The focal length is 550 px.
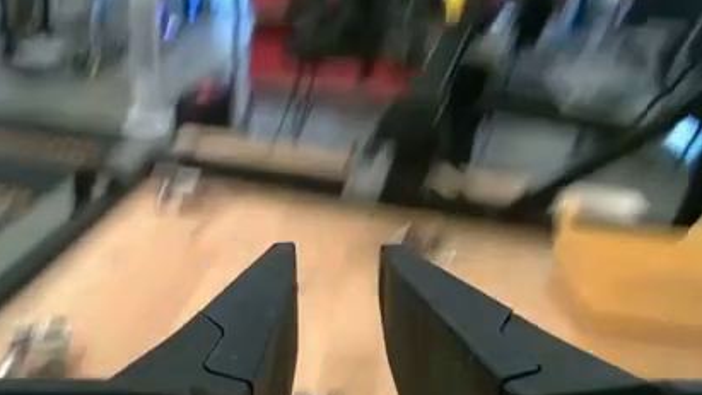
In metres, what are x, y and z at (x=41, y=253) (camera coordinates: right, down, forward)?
(-0.320, 0.059, 0.545)

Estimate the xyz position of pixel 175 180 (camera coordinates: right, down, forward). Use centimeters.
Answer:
(-24.7, -2.4, 75.7)

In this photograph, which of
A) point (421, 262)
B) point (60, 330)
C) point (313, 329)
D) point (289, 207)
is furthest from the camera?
point (289, 207)

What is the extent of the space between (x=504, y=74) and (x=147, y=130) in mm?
2609

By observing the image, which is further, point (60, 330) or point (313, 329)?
point (313, 329)

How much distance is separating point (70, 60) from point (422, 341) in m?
4.54

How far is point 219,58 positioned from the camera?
3.80m

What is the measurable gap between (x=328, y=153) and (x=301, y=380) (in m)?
0.48

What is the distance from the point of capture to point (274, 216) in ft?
2.33

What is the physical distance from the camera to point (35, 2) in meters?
3.74

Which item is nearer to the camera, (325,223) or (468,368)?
(468,368)

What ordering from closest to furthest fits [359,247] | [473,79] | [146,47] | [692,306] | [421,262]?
1. [421,262]
2. [692,306]
3. [359,247]
4. [473,79]
5. [146,47]

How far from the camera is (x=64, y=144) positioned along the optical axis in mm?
2949

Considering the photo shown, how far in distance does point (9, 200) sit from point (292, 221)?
7.097 ft

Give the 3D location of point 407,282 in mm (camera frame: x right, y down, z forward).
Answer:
(9, 13, 89)

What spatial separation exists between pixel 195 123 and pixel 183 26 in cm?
150.8

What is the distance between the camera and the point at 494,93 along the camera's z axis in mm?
1175

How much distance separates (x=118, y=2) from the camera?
3.78 m

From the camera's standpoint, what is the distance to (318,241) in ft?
2.19

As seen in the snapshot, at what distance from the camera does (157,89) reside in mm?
3346

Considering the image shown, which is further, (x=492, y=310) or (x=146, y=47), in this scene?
(x=146, y=47)

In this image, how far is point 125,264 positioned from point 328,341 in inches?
9.28

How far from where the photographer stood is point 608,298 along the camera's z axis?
0.58 metres
